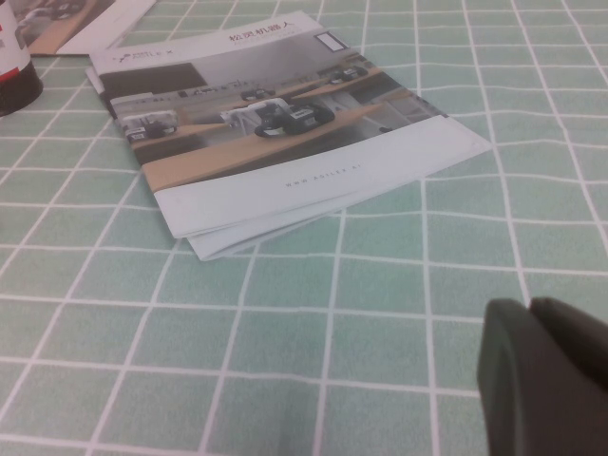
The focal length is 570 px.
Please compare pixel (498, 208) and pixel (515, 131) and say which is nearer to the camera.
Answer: pixel (498, 208)
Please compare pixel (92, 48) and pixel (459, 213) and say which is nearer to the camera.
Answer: pixel (459, 213)
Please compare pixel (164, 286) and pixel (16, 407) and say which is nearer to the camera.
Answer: pixel (16, 407)
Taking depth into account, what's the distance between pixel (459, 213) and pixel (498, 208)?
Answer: 2.3 centimetres
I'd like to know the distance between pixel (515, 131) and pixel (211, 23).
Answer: 33.9 centimetres
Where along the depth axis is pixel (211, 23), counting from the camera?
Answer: 59.3 centimetres
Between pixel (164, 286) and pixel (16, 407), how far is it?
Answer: 9.0 centimetres
